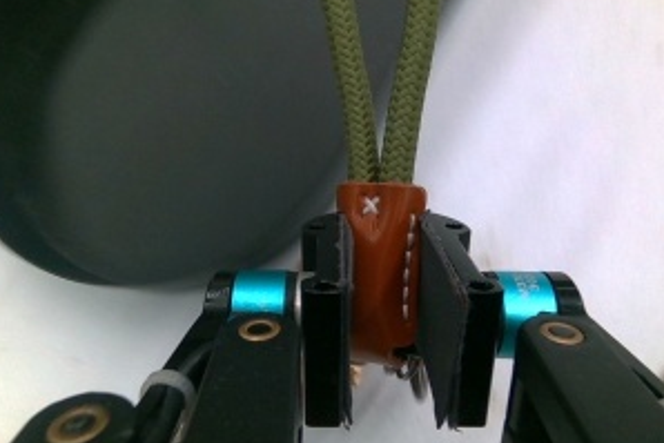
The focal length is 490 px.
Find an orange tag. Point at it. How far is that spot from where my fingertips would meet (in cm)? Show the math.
Where the fingertips would meet: pixel (375, 263), depth ~ 11.4 cm
Orange tag: pixel (382, 208), depth ~ 9.3 cm
Ahead = object depth - fingertip depth = 9.3 - 11.4 = -2.1 cm
Right of the fingertips ~ 0.0 cm
Down from the fingertips ~ -1.2 cm
Distance = sqrt(ahead**2 + right**2 + down**2) = sqrt((-2.1)**2 + 0.0**2 + (-1.2)**2) = 2.4 cm
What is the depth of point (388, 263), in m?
0.094
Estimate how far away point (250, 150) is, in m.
0.193
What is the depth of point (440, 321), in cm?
8.3
